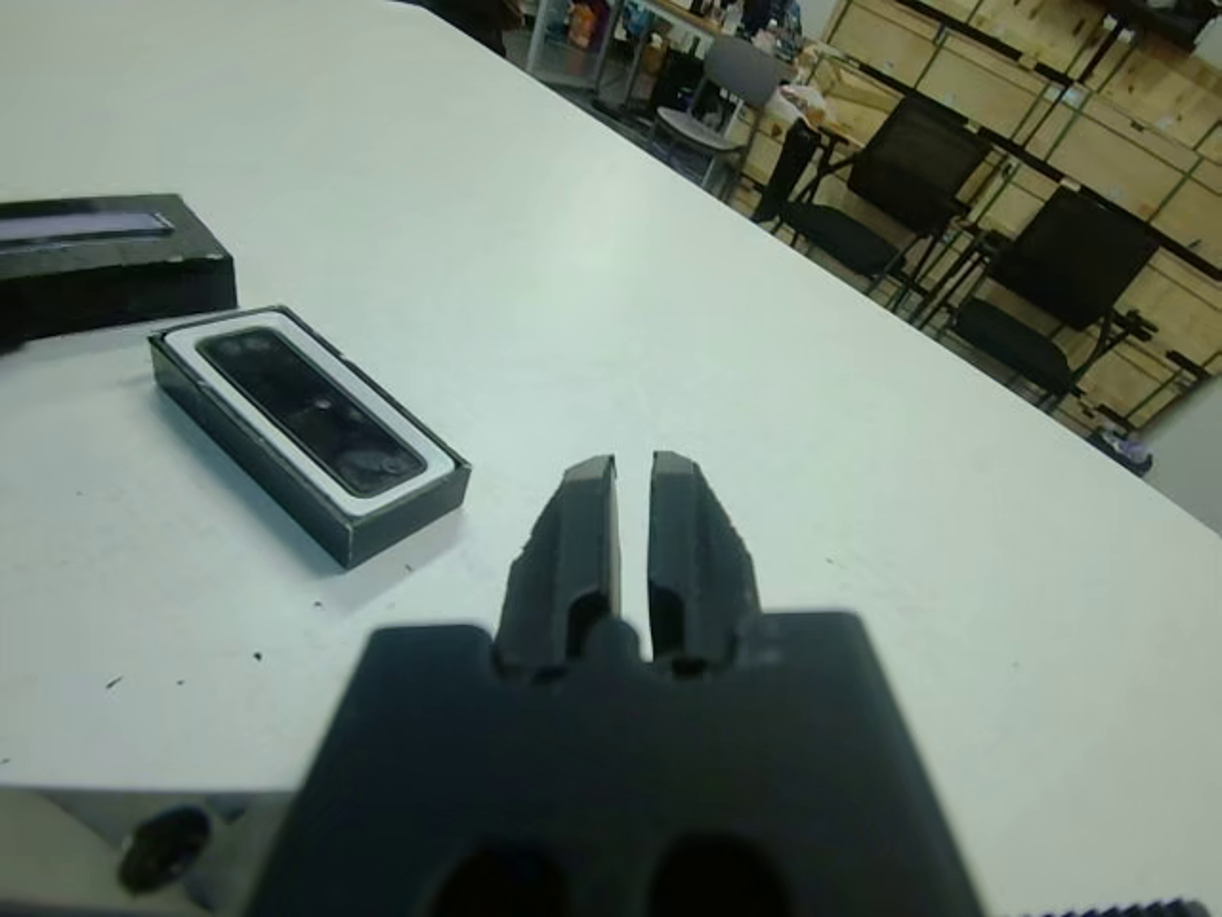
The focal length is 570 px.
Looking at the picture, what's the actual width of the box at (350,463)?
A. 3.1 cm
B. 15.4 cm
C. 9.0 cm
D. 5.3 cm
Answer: D
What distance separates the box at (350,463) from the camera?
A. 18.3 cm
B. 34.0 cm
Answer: A
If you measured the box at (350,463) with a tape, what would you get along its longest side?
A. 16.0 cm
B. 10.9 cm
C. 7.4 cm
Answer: B
